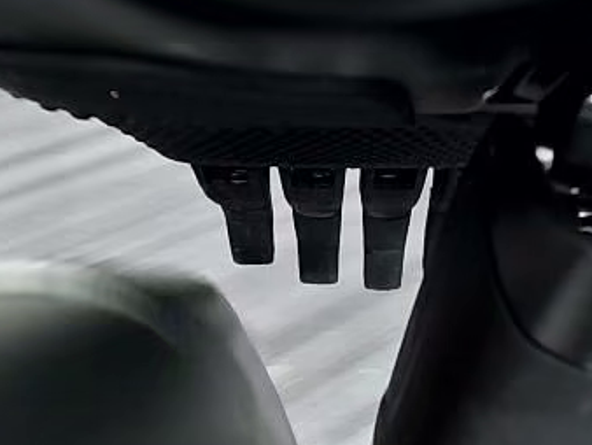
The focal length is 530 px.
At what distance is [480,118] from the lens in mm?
69

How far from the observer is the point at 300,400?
0.563m

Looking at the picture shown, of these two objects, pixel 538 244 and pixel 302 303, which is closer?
pixel 538 244

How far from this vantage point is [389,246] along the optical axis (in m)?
0.157

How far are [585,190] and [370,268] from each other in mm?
113

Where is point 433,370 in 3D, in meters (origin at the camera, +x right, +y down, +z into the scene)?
(0.017, 0.019, 0.065)

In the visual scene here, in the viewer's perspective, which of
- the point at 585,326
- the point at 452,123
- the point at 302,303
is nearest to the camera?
the point at 585,326

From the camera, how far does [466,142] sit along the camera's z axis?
7.9cm

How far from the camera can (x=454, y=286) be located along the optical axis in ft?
0.199

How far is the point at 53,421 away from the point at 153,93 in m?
0.104

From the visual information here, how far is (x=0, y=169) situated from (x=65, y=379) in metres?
0.474

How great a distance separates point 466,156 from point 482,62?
0.027m

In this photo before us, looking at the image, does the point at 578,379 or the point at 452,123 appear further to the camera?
the point at 452,123

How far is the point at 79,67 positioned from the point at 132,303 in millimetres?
114

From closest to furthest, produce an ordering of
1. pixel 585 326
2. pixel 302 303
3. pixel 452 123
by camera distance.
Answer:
pixel 585 326
pixel 452 123
pixel 302 303

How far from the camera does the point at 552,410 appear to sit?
54mm

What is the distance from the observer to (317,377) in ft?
1.874

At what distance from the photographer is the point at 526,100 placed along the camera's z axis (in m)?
0.059

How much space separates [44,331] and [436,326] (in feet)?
0.425

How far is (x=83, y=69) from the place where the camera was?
66 mm

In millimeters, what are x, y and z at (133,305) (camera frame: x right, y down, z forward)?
(-50, 27, 174)

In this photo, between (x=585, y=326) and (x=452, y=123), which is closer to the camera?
(x=585, y=326)

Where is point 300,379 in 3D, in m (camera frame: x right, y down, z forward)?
(0.005, 0.170, 0.567)
